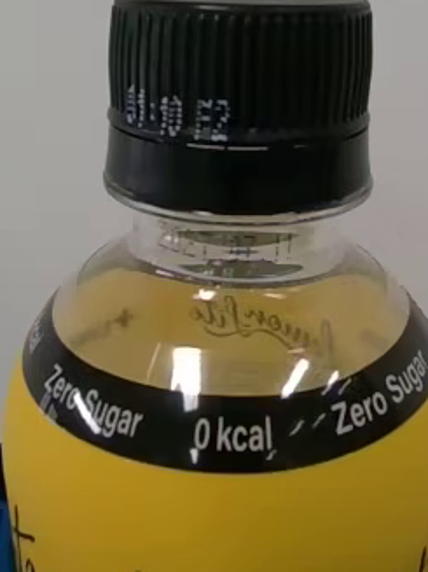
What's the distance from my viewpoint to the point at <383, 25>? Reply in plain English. Relative to the camera, the point at <383, 25> sits at a depth of 24.0 centimetres.
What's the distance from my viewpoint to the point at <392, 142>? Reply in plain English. Relative to the camera, the point at <392, 142> sits at a depth of 25.4 centimetres.
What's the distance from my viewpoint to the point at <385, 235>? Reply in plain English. Relative to the camera, the point at <385, 235> sits at a depth of 27.0 centimetres.
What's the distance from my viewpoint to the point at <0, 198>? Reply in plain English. Relative to the camera, the point at <0, 198> sits at a depth of 29.2 centimetres.
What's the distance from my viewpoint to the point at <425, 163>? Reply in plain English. Relative to the camera, the point at <425, 163> sits at a depth of 25.5 centimetres.
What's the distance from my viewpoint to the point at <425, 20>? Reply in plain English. Relative to the camera, the point at <425, 20> sits at a depth of 23.6 centimetres.
